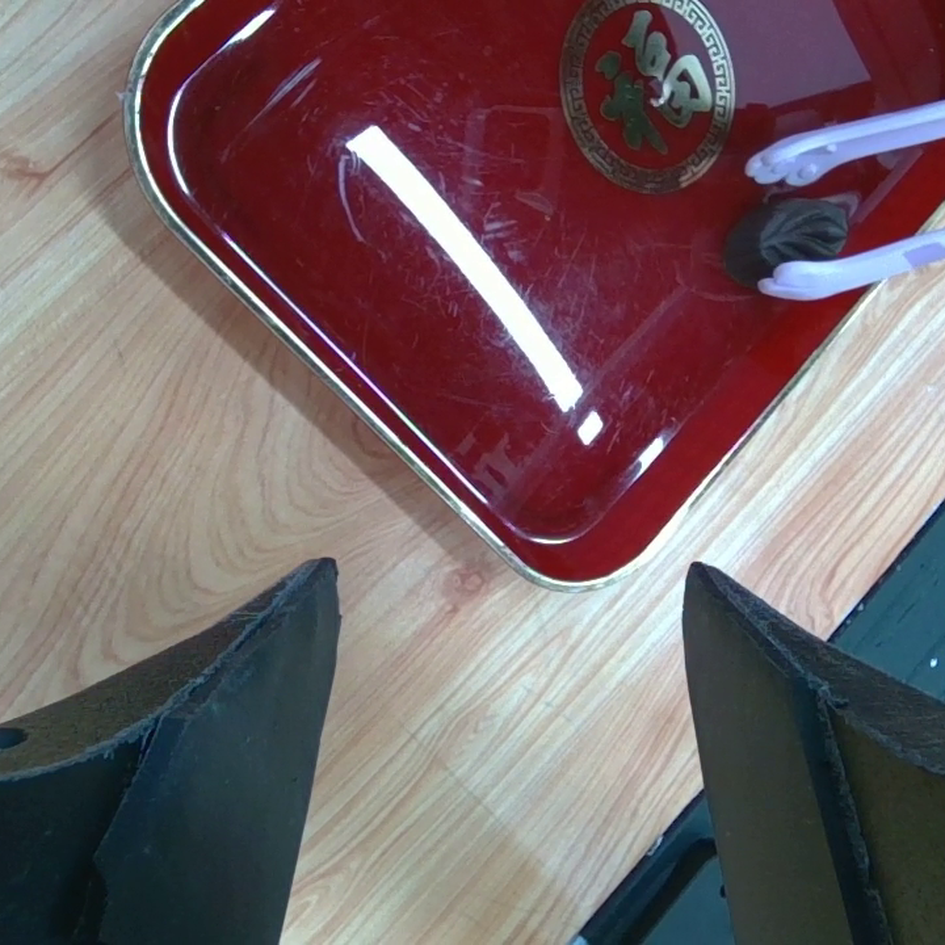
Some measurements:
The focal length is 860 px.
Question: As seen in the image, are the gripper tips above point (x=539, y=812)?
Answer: Yes

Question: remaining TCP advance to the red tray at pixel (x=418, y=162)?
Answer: 4.4 inches

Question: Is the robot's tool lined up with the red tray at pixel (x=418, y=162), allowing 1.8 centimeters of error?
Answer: No

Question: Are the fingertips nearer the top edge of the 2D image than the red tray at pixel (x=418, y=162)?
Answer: No

